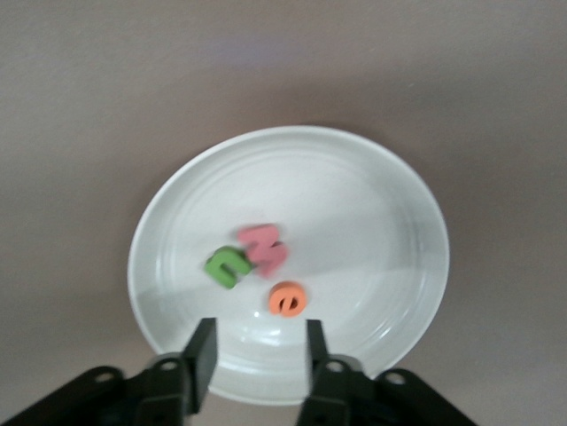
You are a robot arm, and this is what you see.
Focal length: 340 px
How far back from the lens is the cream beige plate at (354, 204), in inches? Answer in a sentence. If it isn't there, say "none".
The cream beige plate at (354, 204) appears at a camera distance of 8.5 inches.
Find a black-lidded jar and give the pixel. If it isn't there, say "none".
none
